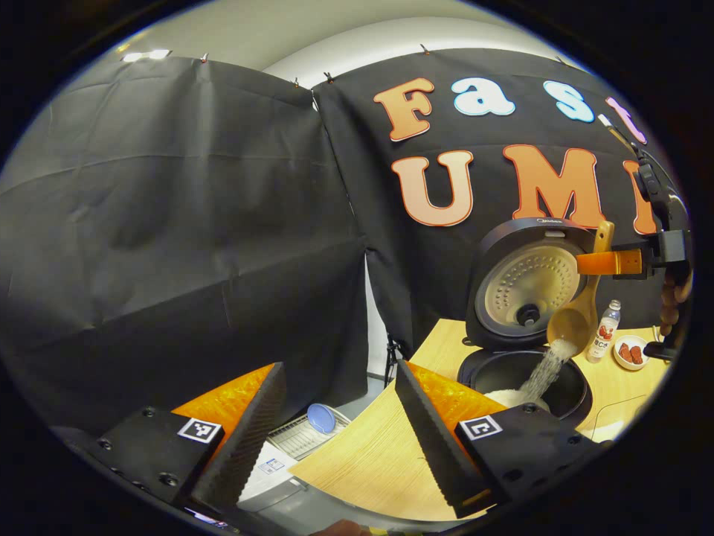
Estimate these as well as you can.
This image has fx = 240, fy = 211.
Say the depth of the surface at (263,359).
24.5in
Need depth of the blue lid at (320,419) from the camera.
36.1in
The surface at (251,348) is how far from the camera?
23.1in
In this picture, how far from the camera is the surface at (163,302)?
14.9in
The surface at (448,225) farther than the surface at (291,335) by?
4.5in
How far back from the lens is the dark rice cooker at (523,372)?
12.9in
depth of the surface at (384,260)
44.2in
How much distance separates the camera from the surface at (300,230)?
30.8in
